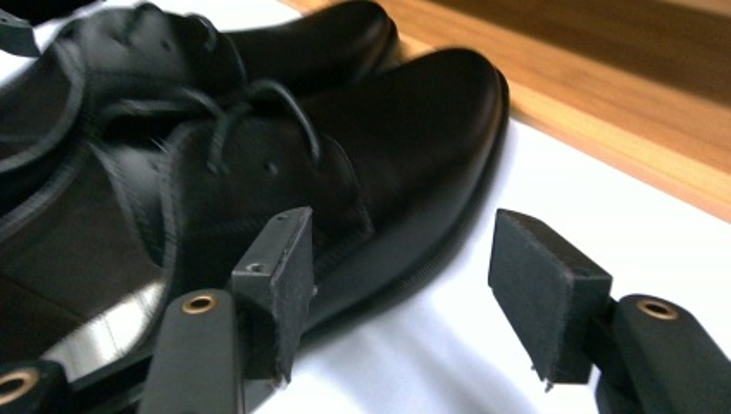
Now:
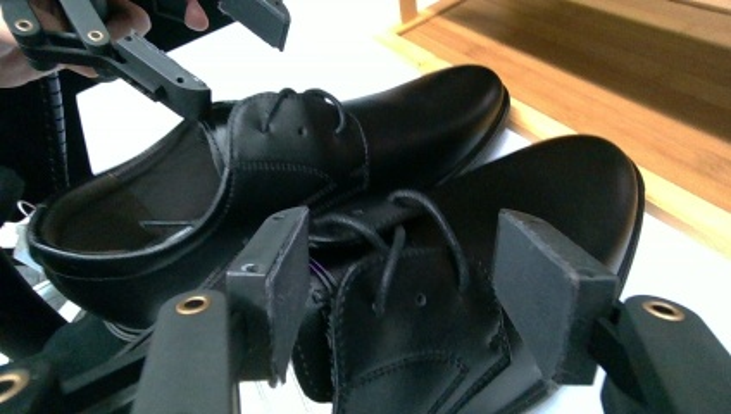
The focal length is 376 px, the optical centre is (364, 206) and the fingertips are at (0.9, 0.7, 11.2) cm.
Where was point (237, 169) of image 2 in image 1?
[92, 81]
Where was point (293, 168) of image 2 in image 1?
[162, 83]
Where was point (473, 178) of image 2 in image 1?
[346, 87]
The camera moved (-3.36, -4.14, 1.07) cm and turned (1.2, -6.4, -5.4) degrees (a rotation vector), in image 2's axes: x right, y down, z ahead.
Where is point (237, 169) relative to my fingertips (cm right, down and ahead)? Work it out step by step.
In image 1: (92, 81)
Lens distortion: small
Without the rotation = (92, 81) rotated by (-1.2, 6.4, 5.4) degrees = (164, 77)
Disparity in y = 77 - 169 = -92 px
Pixels from centre = 77 - 206 = -129 px
Depth = (focal length * move down - pixels from centre * move ahead) / disparity = (376 * (-4.14) - (-129) * 1.07) / (-92) = (-1556.64 - (-138.03)) / (-92) = -1418.61 / (-92) = 15.4 cm
Right of the camera = (x - centre x) * depth / focal length = (237 - 364) * 15.4 / 376 = -5.2 cm
Down from the camera = (y - centre y) * depth / focal length = (169 - 206) * 15.4 / 376 = -1.5 cm
From the fingertips = (right, down, depth) - fingertips = (-5.2, -1.5, 15.4) - (0.9, 0.7, 11.2) = (-6.1, -2.2, 4.2) cm
Between the fingers? no
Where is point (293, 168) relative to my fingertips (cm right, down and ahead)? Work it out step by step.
In image 1: (162, 83)
Lens distortion: small
Without the rotation = (162, 83) rotated by (-1.2, 6.4, 5.4) degrees = (225, 82)
Disparity in y = 82 - 168 = -86 px
Pixels from centre = 82 - 206 = -124 px
Depth = (focal length * move down - pixels from centre * move ahead) / disparity = (376 * (-4.14) - (-124) * 1.07) / (-86) = (-1556.64 - (-132.68)) / (-86) = -1423.96 / (-86) = 16.6 cm
Right of the camera = (x - centre x) * depth / focal length = (293 - 364) * 16.6 / 376 = -3.1 cm
Down from the camera = (y - centre y) * depth / focal length = (168 - 206) * 16.6 / 376 = -1.7 cm
From the fingertips = (right, down, depth) - fingertips = (-3.1, -1.7, 16.6) - (0.9, 0.7, 11.2) = (-4.0, -2.4, 5.4) cm
Between the fingers? no
